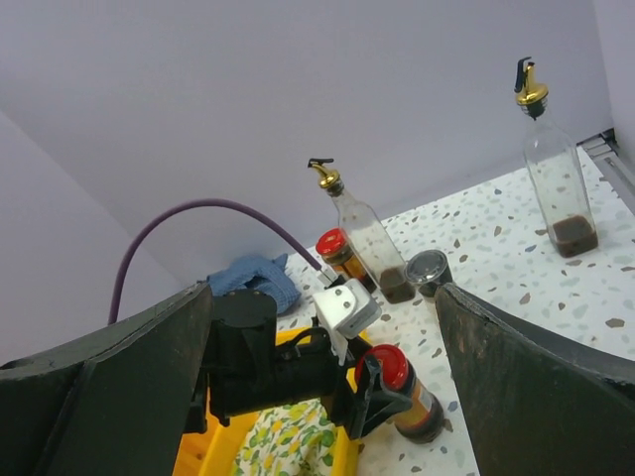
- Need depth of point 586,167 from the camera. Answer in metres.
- 0.697 metres.
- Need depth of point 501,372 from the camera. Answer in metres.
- 0.092 metres.
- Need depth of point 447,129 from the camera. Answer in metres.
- 0.799 metres.
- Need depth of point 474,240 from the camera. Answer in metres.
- 0.715 metres.
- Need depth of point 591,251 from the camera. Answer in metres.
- 0.567 metres.
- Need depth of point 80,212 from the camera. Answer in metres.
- 1.036 metres.
